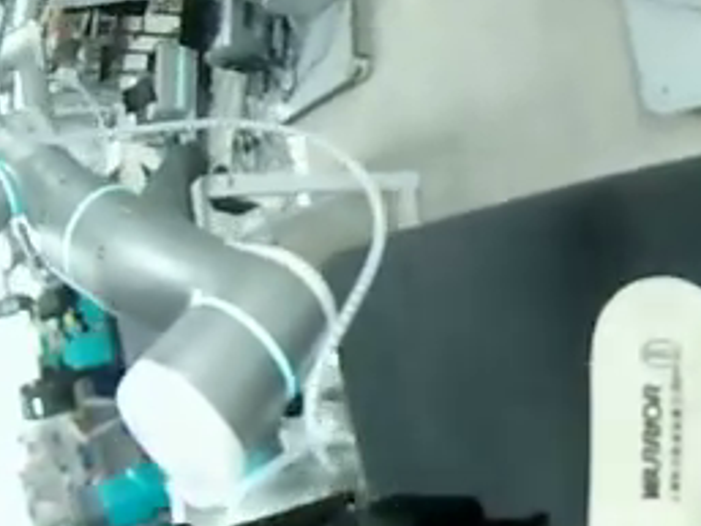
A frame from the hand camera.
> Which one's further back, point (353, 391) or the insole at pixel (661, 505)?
point (353, 391)
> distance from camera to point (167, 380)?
35.1 centimetres
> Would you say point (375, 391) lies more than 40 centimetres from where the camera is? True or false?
true
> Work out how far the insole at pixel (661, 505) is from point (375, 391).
52.5 centimetres
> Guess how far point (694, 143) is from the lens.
100.2 centimetres
